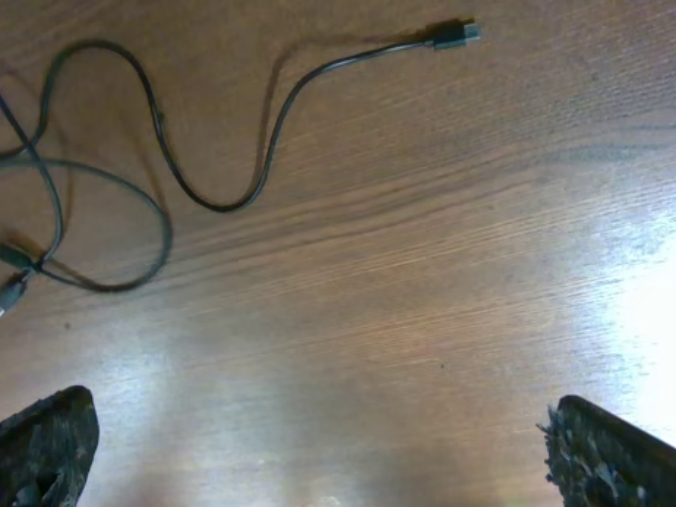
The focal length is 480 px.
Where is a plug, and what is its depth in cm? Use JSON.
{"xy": [454, 32], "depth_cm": 24.3}
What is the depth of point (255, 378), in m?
0.369
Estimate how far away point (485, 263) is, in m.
0.295
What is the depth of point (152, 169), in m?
0.312
